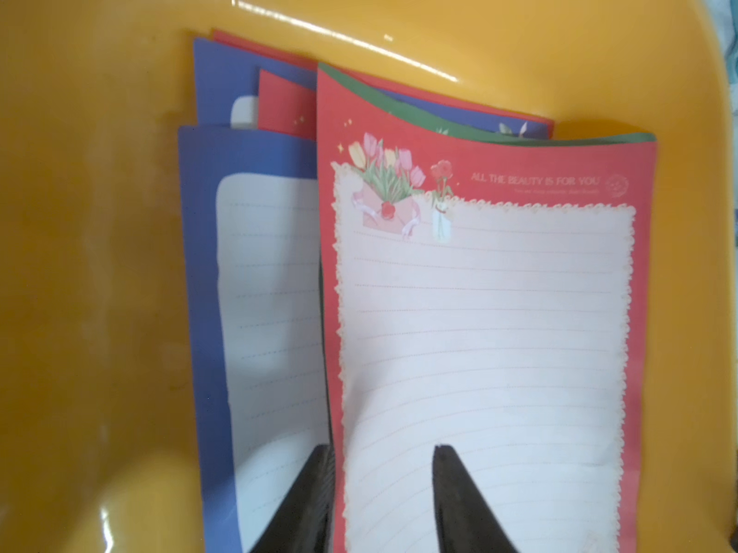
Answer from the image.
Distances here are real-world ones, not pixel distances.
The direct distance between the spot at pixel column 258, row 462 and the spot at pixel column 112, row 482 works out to 4.2cm.
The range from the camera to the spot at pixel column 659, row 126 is 13.9cm.
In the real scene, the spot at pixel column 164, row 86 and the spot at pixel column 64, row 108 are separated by 2.5cm, point to point.
